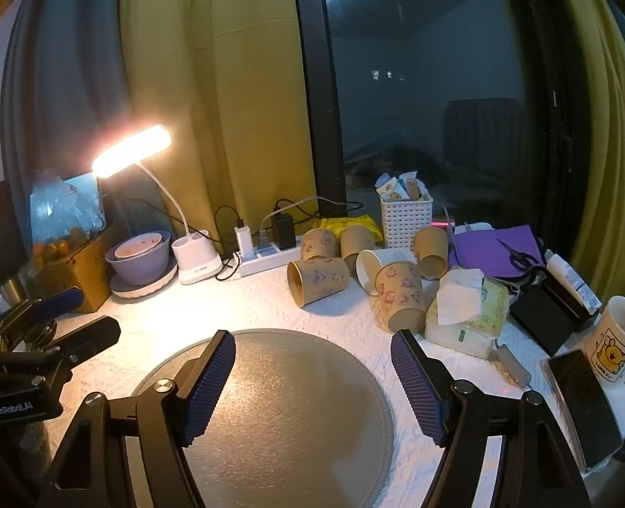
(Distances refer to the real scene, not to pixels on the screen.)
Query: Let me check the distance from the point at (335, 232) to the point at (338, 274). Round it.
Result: 0.13 meters
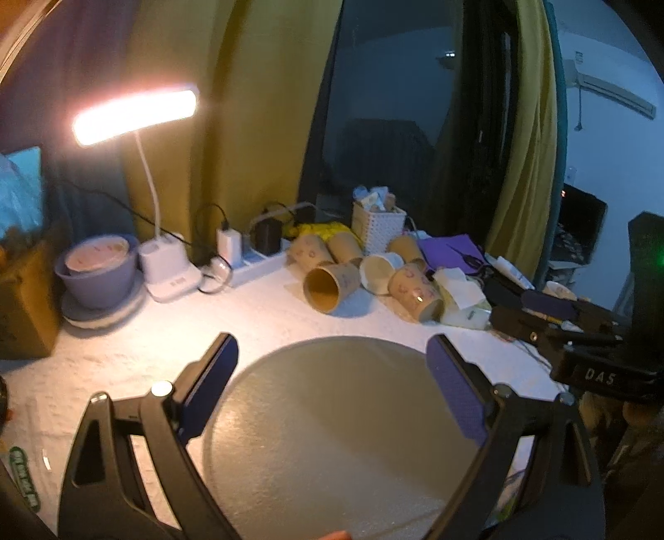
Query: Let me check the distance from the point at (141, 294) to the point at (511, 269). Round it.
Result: 0.74 meters
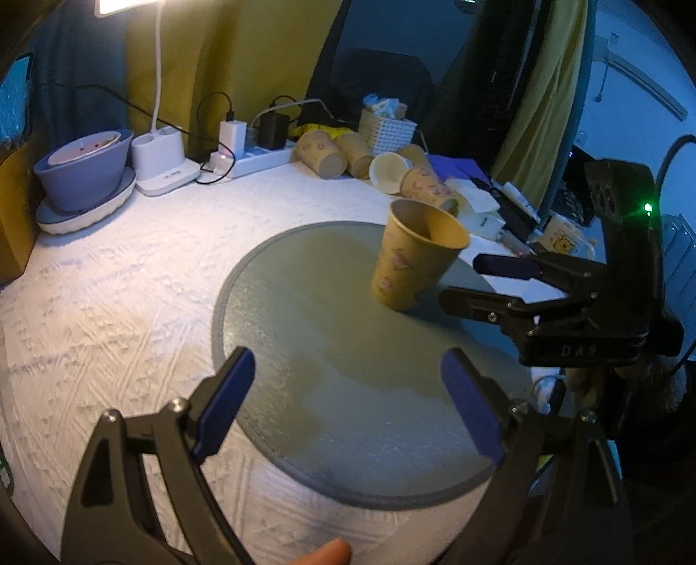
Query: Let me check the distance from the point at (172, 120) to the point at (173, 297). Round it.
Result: 0.32 meters
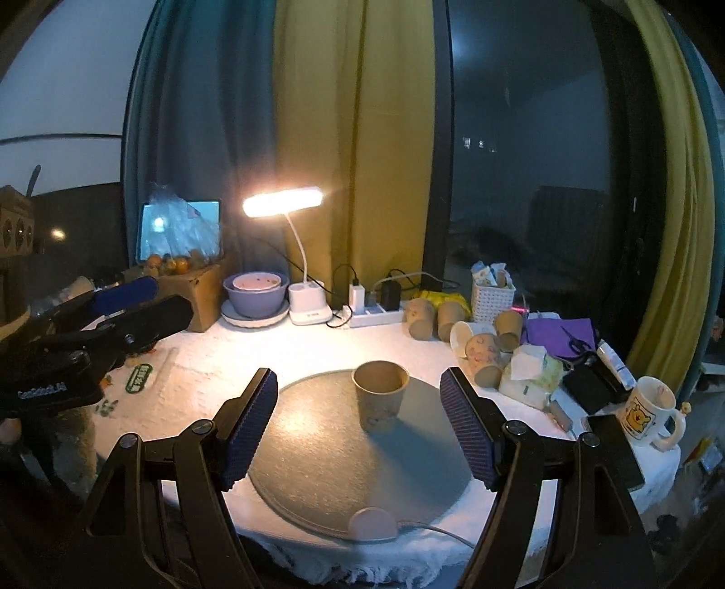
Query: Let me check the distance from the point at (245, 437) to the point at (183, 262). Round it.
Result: 0.59 meters
